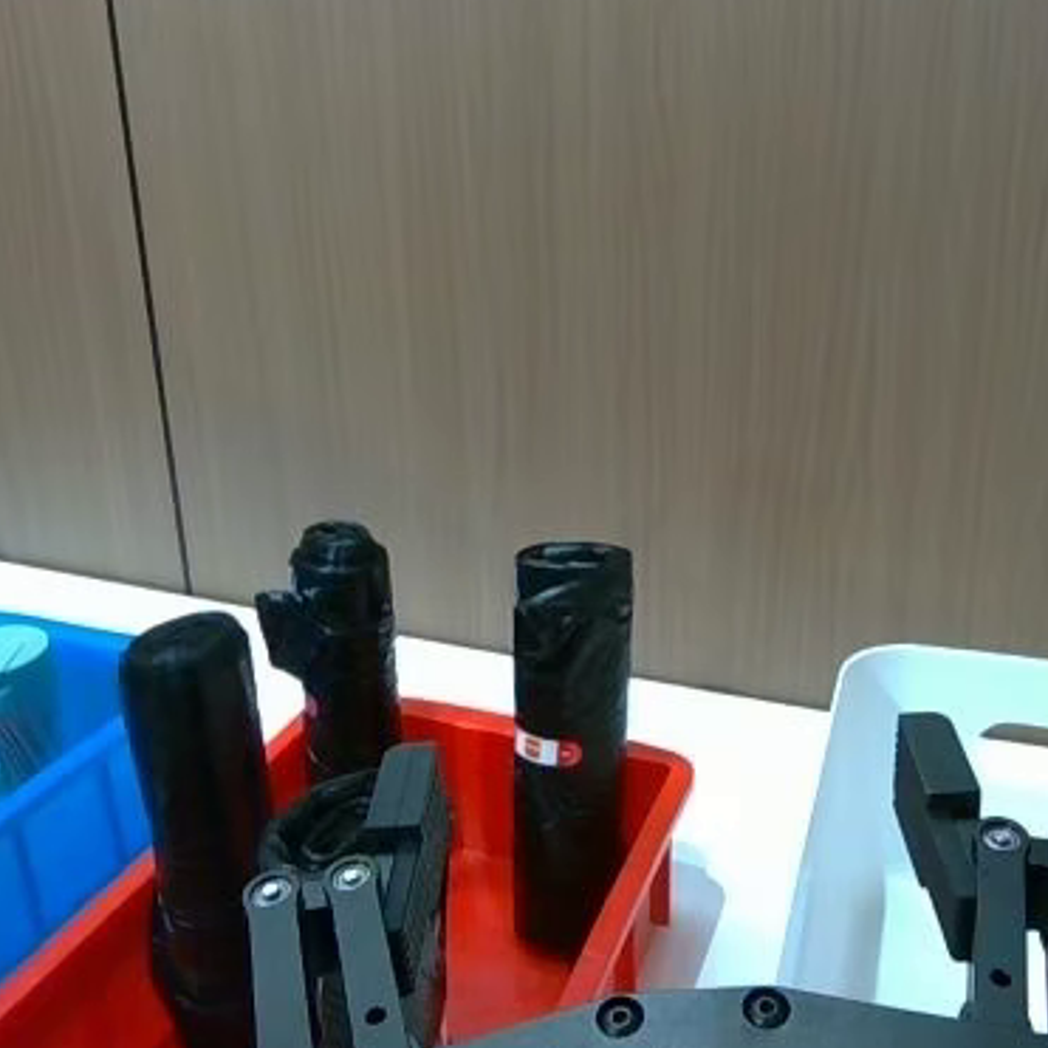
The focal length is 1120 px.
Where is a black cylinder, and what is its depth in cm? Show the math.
Position in the image: (572, 622)
Edge pixels: (573, 543), (573, 950)
Apparent size = 950 - 543 = 407 px
Physical size ≈ 16.4 cm
Depth = focal length * physical size / apparent size = 1120 * 16.4 / 407 = 45.1 cm
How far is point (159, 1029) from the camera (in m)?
0.40
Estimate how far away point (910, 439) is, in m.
0.56
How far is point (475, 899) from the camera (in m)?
0.47
